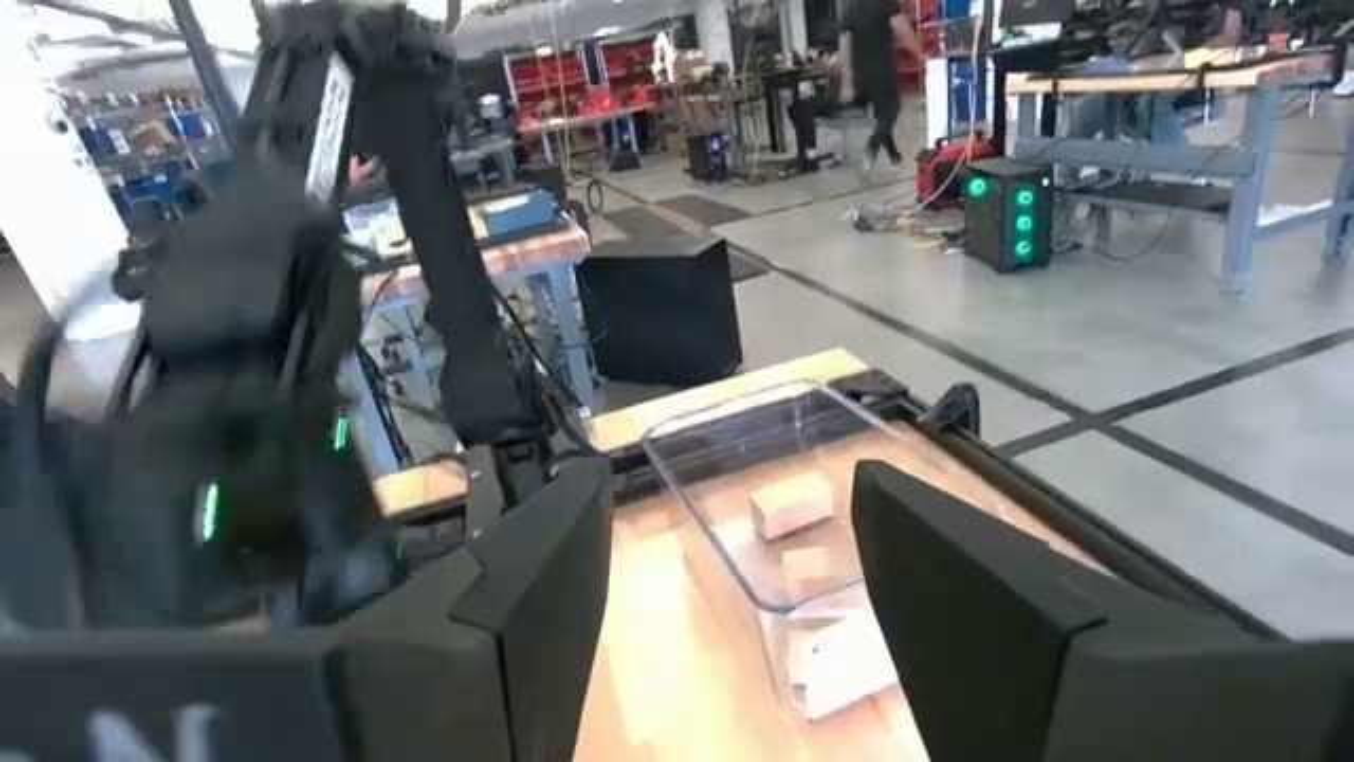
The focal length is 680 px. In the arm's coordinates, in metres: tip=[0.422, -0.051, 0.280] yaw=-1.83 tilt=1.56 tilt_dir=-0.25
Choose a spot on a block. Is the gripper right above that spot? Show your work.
Block: pixel (792, 504)
Going straight down, the gripper lands: below the image
Gap right in the image ≈ 0.034 m
Gap up in the image ≈ 0.366 m
Image right, in the arm's axes = (cos(yaw), sin(yaw)) = (cos(-1.83), sin(-1.83)) = (-0.256, -0.967)
Image up, in the arm's axes = (-sin(yaw), cos(yaw)) = (0.967, -0.256)
Move = gap right × image right + gap up × image up = 0.034 × (-0.256, -0.967) + 0.366 × (0.967, -0.256) = (0.345, -0.127) m
Target = tip + move = (0.422, -0.051) + (0.345, -0.127) = (0.767, -0.178) m
Distance to move = √(0.345² + (-0.127)²) = 0.368 m
Lined up (within 0.02 m)? 0.368 ≥ 0.02, so no
